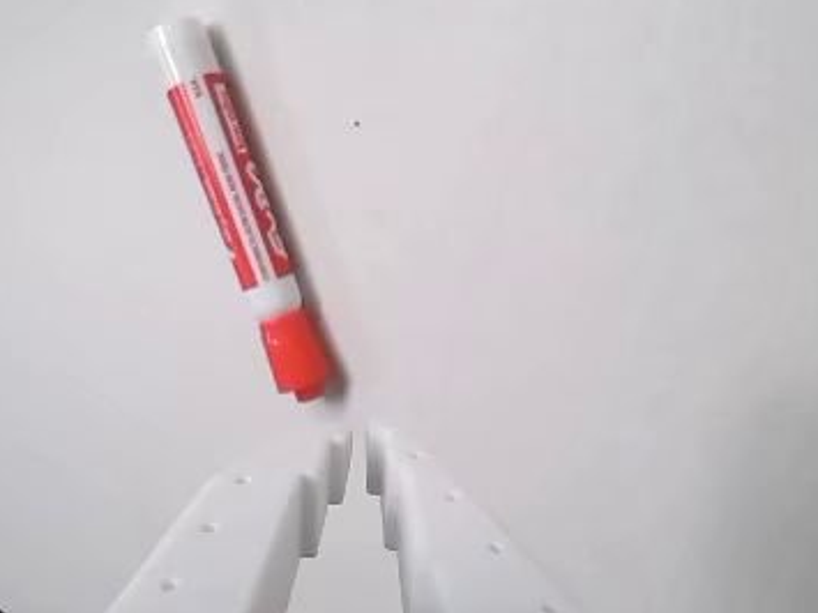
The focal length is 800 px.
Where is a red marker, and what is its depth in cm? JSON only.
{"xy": [199, 95], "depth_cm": 24.3}
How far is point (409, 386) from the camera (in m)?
0.248
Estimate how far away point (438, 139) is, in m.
0.217
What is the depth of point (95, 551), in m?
0.385
